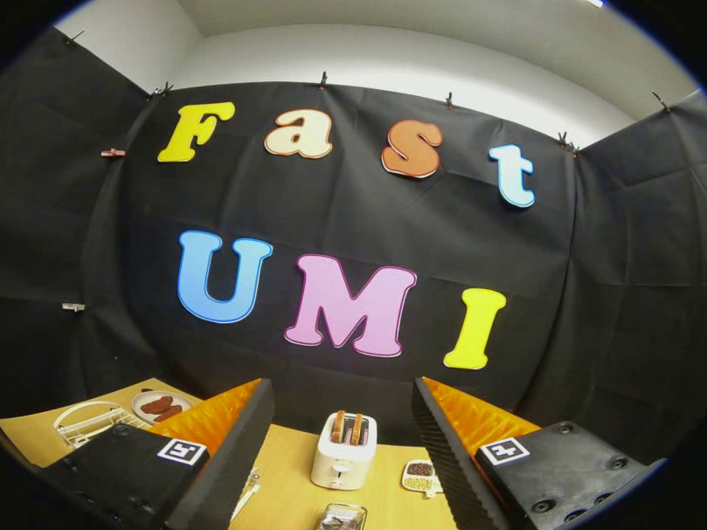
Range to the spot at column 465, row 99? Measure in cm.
Roughly 91.8 centimetres from the viewpoint.
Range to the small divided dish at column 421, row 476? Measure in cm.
Roughly 48.8 centimetres from the viewpoint.
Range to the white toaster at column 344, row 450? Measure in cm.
Roughly 45.5 centimetres from the viewpoint.
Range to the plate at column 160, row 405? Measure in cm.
Roughly 59.9 centimetres from the viewpoint.
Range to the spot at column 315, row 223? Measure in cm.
Roughly 83.4 centimetres from the viewpoint.
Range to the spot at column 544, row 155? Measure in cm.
Roughly 85.7 centimetres from the viewpoint.
